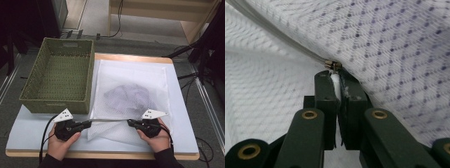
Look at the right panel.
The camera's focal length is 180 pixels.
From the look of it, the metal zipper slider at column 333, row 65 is 9.9 cm from the camera.
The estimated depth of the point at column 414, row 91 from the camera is 11.1 cm.
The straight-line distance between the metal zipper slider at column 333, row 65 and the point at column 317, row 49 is 1.3 cm.
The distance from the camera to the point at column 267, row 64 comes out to 14.3 cm.
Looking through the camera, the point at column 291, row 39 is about 12.0 cm away.
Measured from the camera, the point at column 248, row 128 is 13.7 cm away.
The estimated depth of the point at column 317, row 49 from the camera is 10.2 cm.
